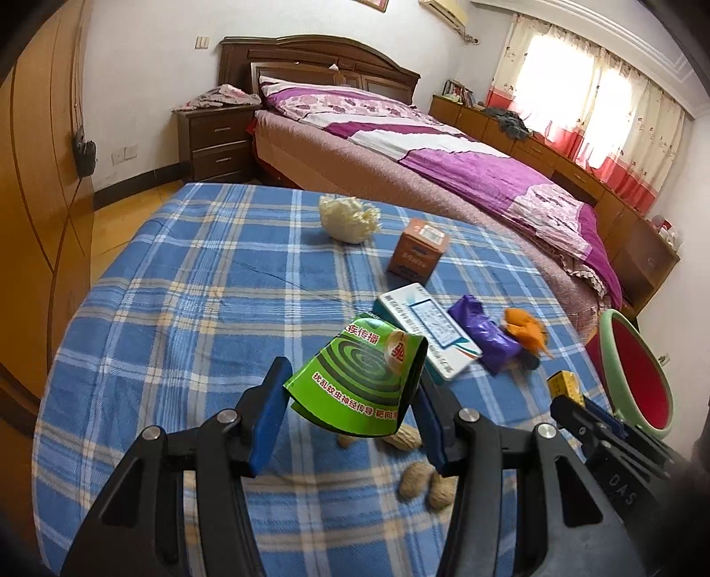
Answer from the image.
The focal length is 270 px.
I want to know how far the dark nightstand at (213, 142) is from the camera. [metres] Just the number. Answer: 1.219
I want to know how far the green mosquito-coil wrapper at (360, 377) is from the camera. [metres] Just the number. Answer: 0.106
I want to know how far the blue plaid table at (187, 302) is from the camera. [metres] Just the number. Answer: 0.197
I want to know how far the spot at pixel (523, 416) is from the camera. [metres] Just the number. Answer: 0.184
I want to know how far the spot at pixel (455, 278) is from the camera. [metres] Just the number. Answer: 0.303
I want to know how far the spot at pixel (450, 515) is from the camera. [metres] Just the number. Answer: 0.123
